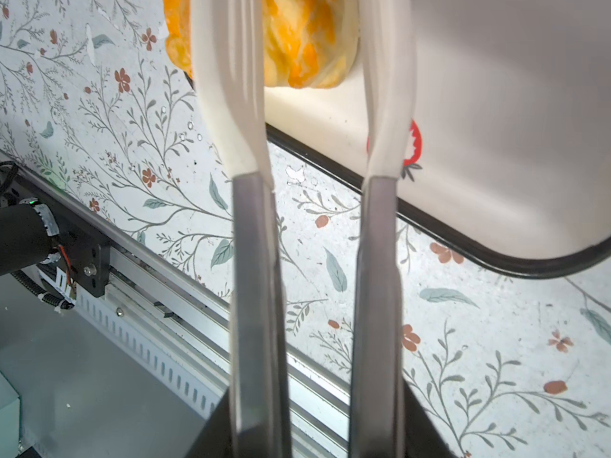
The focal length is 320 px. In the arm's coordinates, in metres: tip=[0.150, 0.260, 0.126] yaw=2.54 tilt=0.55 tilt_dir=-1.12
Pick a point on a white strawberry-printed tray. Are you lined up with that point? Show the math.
White strawberry-printed tray: pixel (596, 31)
Spot straight below the gripper: (403, 250)
Error right in the picture: about 0.075 m
Error up in the picture: about 0.104 m
Picture right, in the arm's axes = (cos(yaw), sin(yaw)) = (cos(2.54), sin(2.54)) = (-0.824, 0.566)
Picture up, in the arm's axes = (-sin(yaw), cos(yaw)) = (-0.566, -0.824)
Move = error right * picture right + error up * picture up = 0.075 * (-0.824, 0.566) + 0.104 * (-0.566, -0.824) = (-0.121, -0.043) m
Target = tip + move = (0.150, 0.260) + (-0.121, -0.043) = (0.029, 0.217) m
Distance to move = sqrt((-0.121)^2 + (-0.043)^2) = 0.128 m
Lined up (within 0.02 m)? 0.128 >= 0.02, so no
